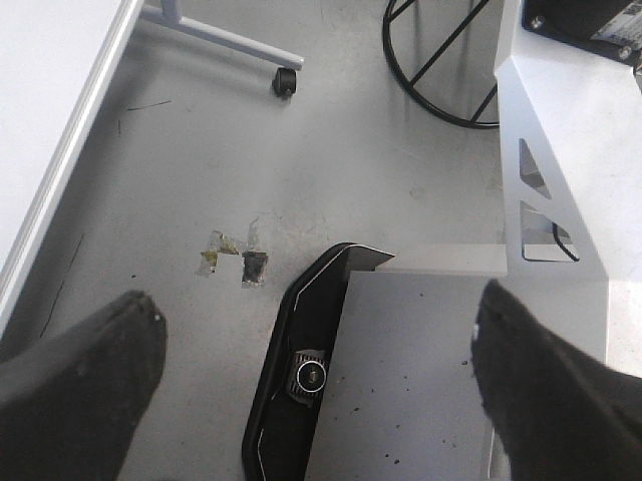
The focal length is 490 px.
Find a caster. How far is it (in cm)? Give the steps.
Position in the image: (286, 82)
Opposite edges: (282, 97), (286, 68)
Size in the image = √((286 - 282)² + (97 - 68)²) = 29 px
Actual size ≈ 6.1 cm
Distance = focal length × actual size / size in the image = 490 × 6.1 / 29 = 103.1 cm
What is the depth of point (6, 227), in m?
0.313
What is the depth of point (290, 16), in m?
1.146
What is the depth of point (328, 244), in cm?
106.5
